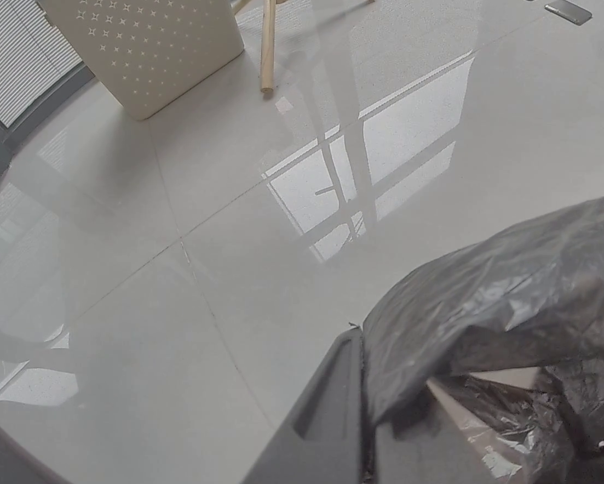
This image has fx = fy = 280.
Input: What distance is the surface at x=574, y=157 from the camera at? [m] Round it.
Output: 0.29
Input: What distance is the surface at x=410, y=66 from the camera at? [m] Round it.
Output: 0.45
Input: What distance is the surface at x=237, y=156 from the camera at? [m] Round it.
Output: 0.47
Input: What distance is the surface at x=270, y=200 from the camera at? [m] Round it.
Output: 0.42
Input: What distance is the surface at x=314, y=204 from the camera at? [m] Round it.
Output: 0.39
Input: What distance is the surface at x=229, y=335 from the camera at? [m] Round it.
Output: 0.36
